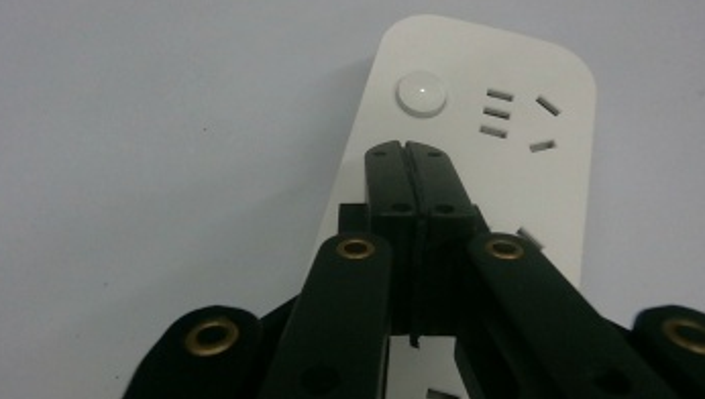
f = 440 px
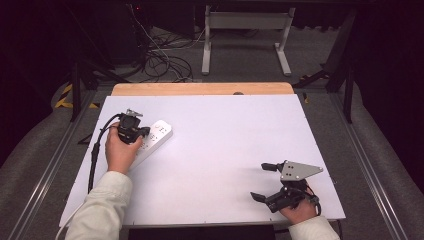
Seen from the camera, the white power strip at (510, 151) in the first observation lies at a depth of 12.5 cm.
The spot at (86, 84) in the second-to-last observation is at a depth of 16.9 cm.
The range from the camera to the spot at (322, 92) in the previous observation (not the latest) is 16.7 cm.
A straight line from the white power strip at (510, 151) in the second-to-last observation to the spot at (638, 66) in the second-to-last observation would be 9.2 cm long.
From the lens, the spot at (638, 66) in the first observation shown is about 17.1 cm away.
